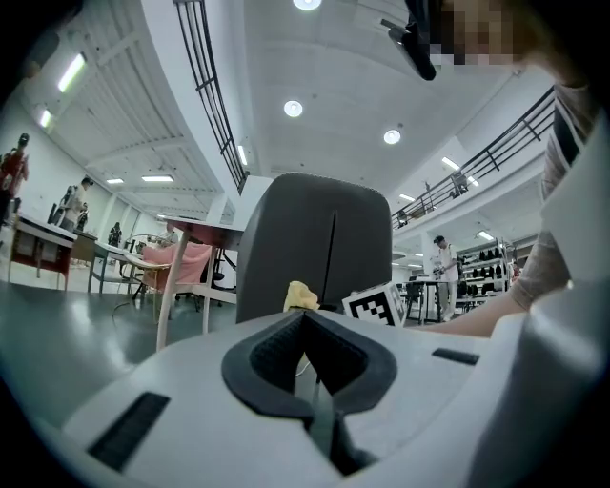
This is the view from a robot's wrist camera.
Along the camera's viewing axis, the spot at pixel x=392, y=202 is 7.319 meters out.
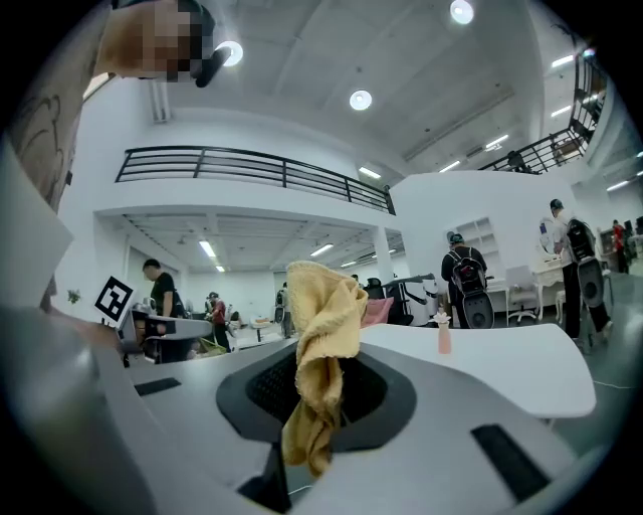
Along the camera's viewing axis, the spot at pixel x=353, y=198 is 3.485 meters out.
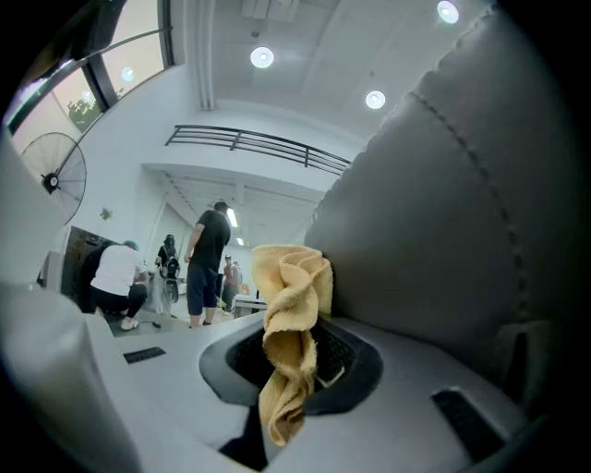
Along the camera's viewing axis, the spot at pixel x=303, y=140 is 3.039 meters out.
